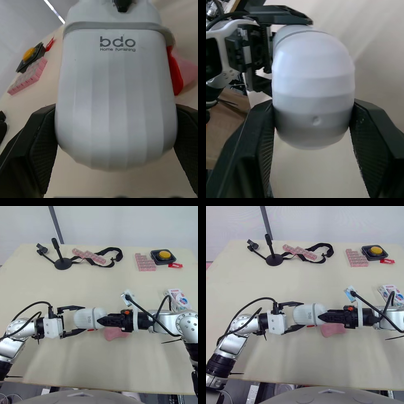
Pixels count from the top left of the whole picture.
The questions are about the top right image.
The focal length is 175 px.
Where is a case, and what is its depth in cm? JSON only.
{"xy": [313, 96], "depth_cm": 7.7}
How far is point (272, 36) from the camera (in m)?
0.20
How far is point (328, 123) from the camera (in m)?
0.08
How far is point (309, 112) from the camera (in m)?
0.08
